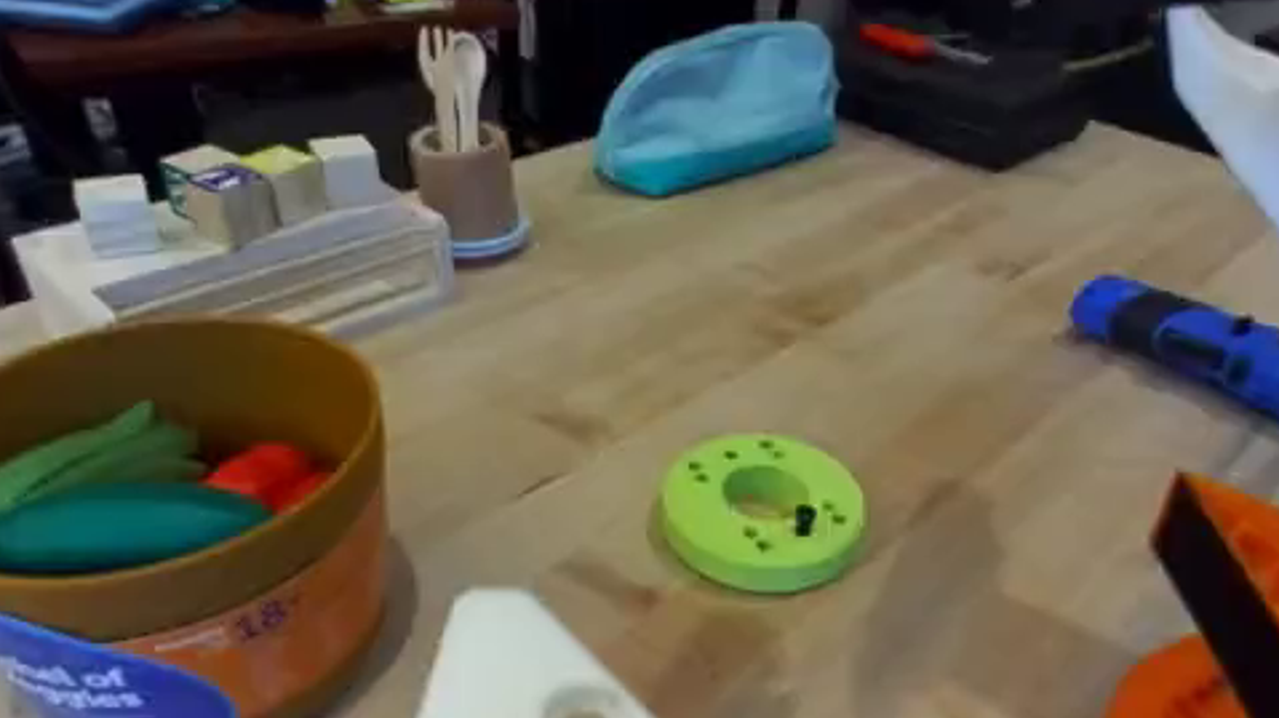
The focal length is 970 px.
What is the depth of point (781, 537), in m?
0.399
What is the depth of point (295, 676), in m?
0.309
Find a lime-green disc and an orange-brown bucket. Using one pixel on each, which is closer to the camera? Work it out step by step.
Lime-green disc: pixel (759, 505), depth ≈ 43.9 cm
Orange-brown bucket: pixel (180, 657), depth ≈ 27.6 cm
Compare the depths: 27.6 < 43.9
Closer to the camera: orange-brown bucket
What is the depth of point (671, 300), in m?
0.589
